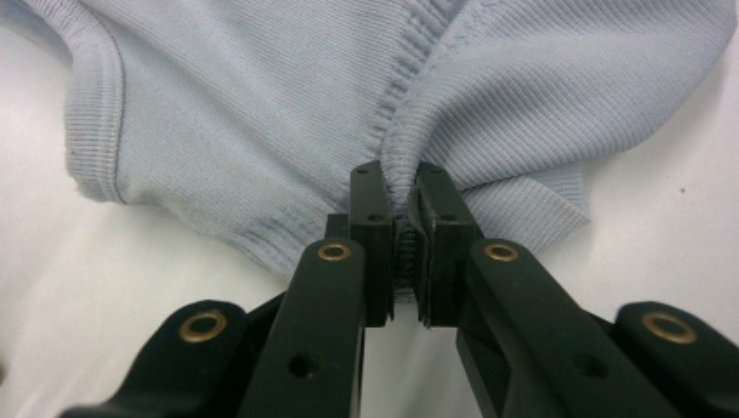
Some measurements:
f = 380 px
Give the depth of point (140,215) relative to the camera. Report lengths in centimetres. A rough figure will do. -> 13 cm.
Distance from point (321,105) to the ribbed hem at (410,131), in centimetres? A rough figure will do. -> 3 cm.
what is distance of the ribbed hem at (410,131) to the camera
Report lengths in centimetres. A rough figure will do. -> 10 cm.
Estimate the distance between the camera and point (732,262). Report lengths in centimetres. A rough figure will do. -> 10 cm.
